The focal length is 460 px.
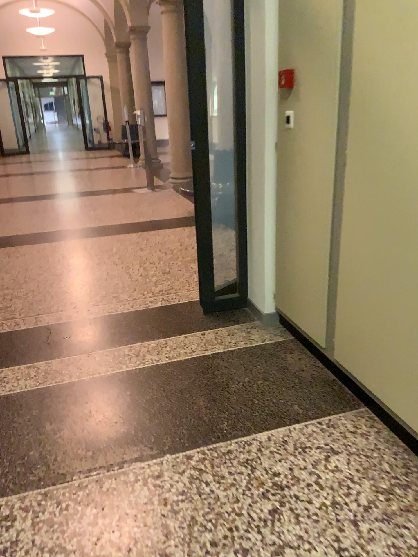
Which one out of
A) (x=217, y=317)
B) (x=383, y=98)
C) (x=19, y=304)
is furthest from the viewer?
(x=19, y=304)

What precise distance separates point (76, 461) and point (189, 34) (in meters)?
2.38

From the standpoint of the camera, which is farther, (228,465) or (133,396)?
(133,396)

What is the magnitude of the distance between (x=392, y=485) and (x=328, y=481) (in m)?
0.24

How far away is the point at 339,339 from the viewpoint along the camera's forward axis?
232 cm

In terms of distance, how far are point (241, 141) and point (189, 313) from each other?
1.21 meters

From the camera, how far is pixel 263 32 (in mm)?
2566

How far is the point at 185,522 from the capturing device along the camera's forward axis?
1662 millimetres

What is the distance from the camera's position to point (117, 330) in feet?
10.0

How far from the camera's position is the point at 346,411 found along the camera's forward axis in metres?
2.18

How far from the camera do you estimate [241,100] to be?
111 inches

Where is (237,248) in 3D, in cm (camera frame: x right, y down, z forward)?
(20, -17, 320)

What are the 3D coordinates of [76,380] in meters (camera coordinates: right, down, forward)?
(-0.72, 0.59, 2.53)

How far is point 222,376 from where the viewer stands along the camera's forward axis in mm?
2506

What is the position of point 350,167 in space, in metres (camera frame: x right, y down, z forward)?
(0.62, -0.46, 2.01)

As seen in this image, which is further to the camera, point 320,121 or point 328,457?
point 320,121

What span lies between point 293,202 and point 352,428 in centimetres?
122

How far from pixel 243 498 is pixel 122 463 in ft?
1.74

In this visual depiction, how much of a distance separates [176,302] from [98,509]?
6.07 feet

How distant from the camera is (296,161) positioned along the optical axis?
2.48 m

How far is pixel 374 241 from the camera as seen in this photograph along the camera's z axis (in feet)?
6.28

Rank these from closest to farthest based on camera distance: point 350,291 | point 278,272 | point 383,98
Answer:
point 383,98, point 350,291, point 278,272

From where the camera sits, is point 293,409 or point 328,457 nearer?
point 328,457
